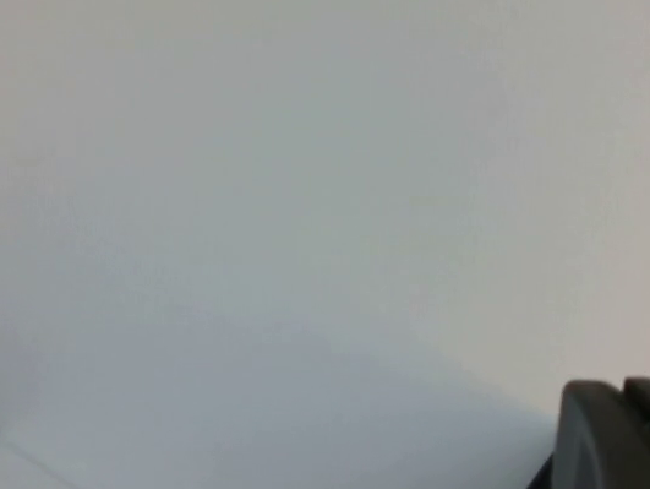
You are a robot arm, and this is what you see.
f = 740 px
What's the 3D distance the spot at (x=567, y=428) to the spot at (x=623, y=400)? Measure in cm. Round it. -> 1 cm
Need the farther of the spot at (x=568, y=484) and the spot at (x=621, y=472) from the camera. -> The spot at (x=568, y=484)
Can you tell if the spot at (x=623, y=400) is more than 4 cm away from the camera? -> Yep
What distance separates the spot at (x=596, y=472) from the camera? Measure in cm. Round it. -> 9 cm
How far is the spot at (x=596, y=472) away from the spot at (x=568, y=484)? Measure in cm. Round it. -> 2 cm
